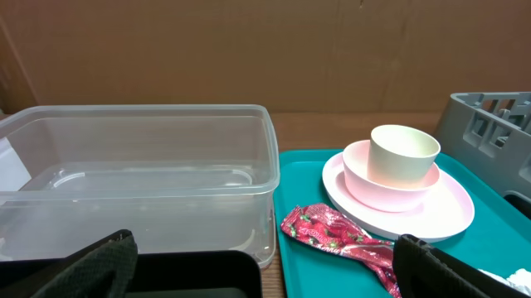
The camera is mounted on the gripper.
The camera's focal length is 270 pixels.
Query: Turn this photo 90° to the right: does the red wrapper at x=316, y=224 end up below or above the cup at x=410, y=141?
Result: above
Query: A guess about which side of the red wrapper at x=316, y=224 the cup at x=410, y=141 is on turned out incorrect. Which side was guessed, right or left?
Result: left
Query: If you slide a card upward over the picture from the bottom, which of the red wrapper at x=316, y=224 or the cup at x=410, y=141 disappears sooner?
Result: the red wrapper
